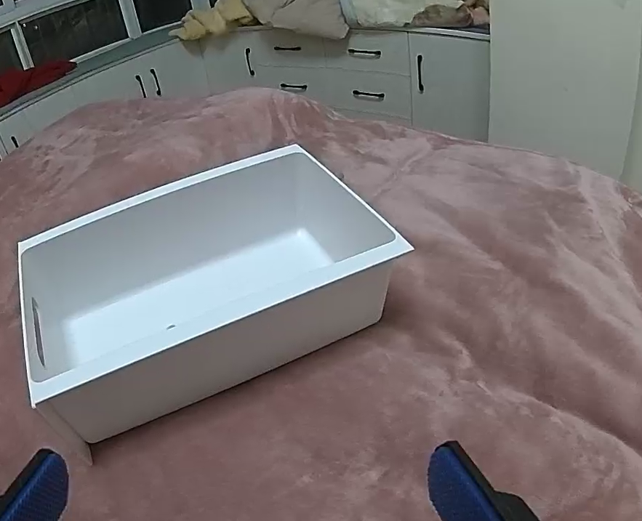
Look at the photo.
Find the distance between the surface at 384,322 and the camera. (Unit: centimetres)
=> 39.6
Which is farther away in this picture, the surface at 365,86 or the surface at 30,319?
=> surface at 365,86
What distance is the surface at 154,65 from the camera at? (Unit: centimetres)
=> 179.1
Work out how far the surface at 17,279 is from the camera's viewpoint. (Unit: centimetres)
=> 43.8
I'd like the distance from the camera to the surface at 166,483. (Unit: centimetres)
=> 27.5
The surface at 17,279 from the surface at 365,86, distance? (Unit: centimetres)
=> 147.5
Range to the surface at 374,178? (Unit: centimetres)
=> 57.2
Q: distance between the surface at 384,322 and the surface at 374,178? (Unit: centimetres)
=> 23.9
